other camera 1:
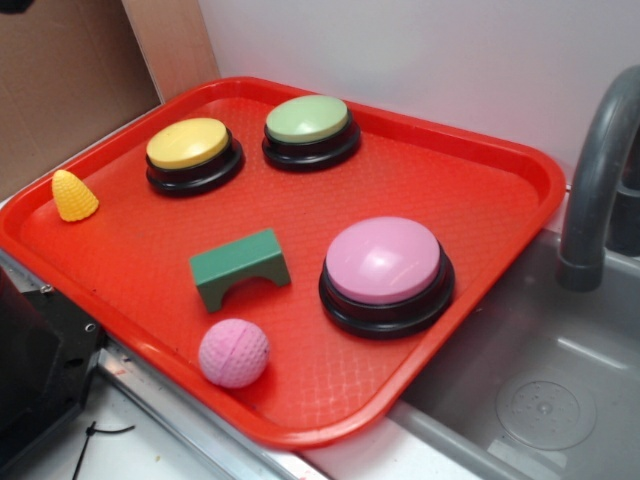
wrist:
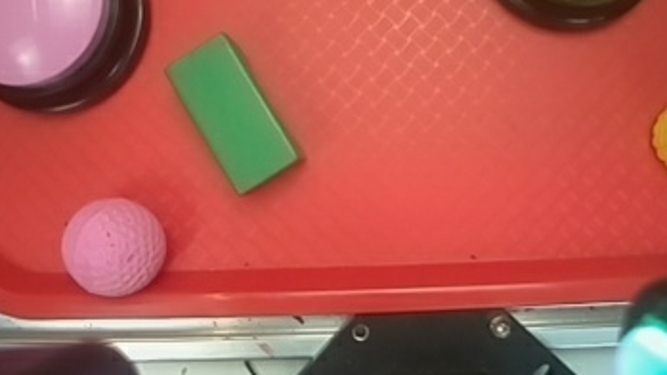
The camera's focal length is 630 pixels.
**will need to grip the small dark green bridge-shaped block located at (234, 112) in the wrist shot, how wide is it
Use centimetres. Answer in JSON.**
{"result_cm": 2.9}

